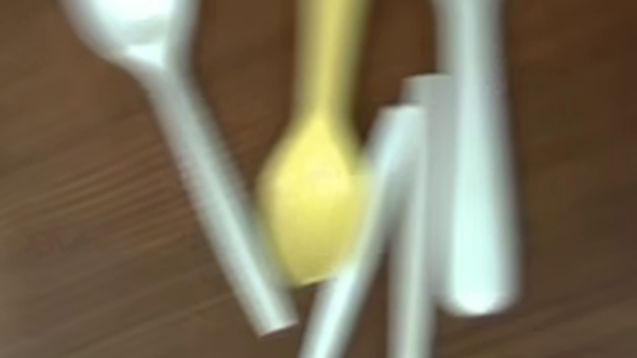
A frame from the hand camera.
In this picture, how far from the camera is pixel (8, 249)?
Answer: 11.3 inches from the camera.
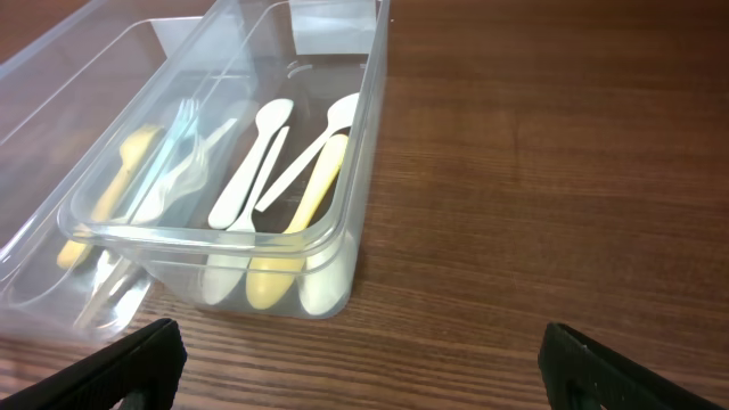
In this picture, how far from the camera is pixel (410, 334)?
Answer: 8.5 inches from the camera.
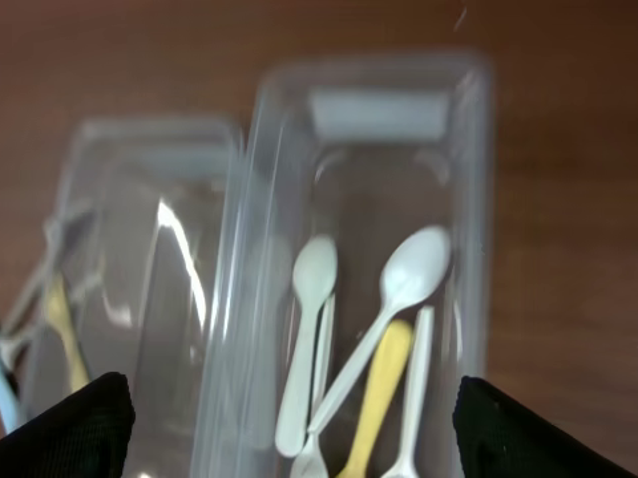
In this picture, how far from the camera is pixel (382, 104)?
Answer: 11.4 inches from the camera.
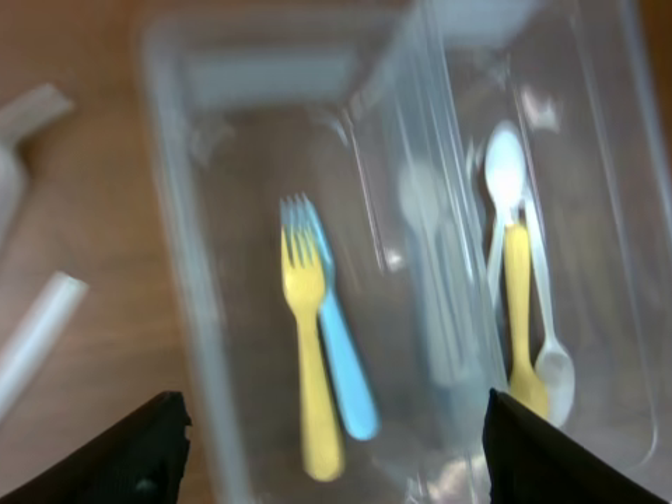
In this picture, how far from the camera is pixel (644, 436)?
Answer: 14.2 inches from the camera.
